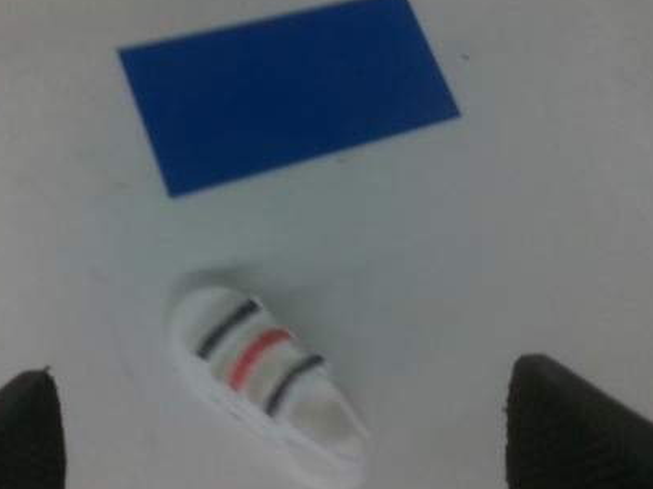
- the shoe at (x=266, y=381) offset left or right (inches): left by 0.1
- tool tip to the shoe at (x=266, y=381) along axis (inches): 7.7
